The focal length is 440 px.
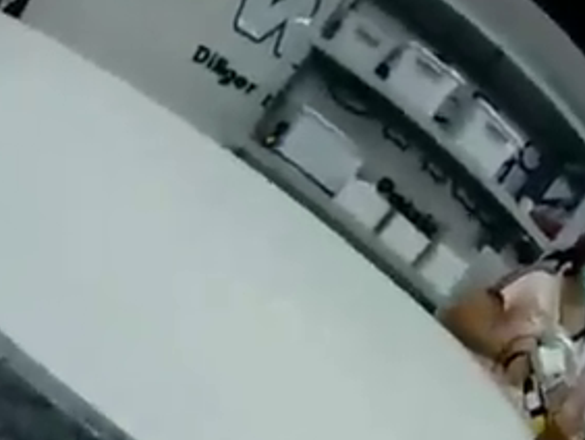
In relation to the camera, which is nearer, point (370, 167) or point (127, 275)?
point (127, 275)

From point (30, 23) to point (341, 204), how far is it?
2.212 meters

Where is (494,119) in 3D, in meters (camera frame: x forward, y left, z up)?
(1.821, -0.930, 0.481)

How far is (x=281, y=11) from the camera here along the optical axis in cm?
238.3

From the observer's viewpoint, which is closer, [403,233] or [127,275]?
[127,275]

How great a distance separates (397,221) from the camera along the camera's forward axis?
217.4 centimetres

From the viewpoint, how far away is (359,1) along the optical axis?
7.552 feet

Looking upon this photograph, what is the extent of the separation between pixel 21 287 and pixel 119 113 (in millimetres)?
415

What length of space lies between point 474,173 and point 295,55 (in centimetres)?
118.8

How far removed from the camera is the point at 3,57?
42.9 cm

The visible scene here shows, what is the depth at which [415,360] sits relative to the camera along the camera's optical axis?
18.40 inches

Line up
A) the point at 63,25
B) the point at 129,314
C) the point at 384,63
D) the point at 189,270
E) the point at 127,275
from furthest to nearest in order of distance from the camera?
the point at 63,25 > the point at 384,63 > the point at 189,270 > the point at 127,275 > the point at 129,314

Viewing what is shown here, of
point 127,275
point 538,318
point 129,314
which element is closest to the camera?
point 129,314

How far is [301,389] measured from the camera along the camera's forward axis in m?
0.232

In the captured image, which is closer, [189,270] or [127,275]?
[127,275]

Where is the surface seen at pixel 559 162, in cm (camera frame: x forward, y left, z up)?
(242.3, -171.5, 43.1)

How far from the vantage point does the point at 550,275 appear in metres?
1.028

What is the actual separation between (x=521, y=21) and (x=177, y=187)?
2805 mm

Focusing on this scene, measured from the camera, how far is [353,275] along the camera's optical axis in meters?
0.609

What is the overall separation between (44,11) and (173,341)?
9.559 feet

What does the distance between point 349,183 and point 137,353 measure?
198.1cm

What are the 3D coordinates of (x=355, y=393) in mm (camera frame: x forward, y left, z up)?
(279, -46, -114)

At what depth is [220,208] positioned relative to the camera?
0.429 metres
